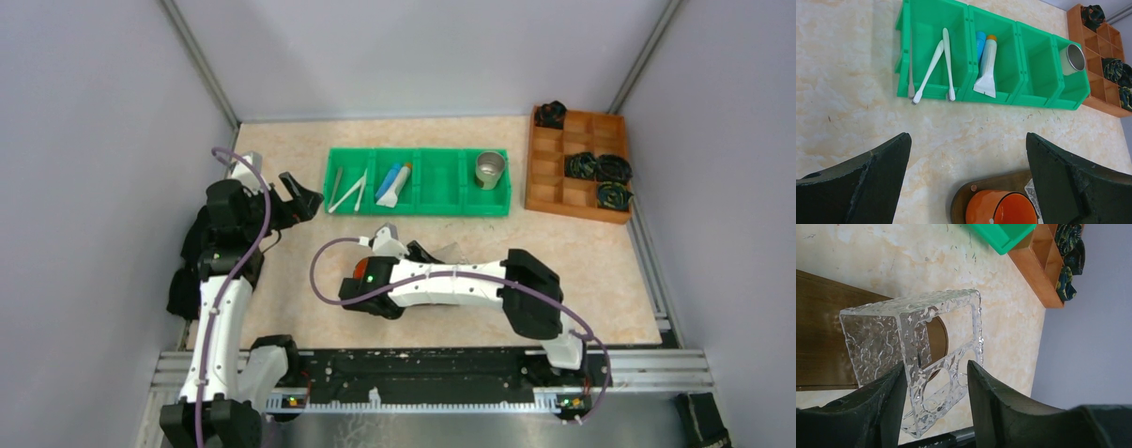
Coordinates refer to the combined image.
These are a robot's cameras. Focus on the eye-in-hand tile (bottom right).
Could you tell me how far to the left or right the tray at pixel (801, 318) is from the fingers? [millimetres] 115 mm left
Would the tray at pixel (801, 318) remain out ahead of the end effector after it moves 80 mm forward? no
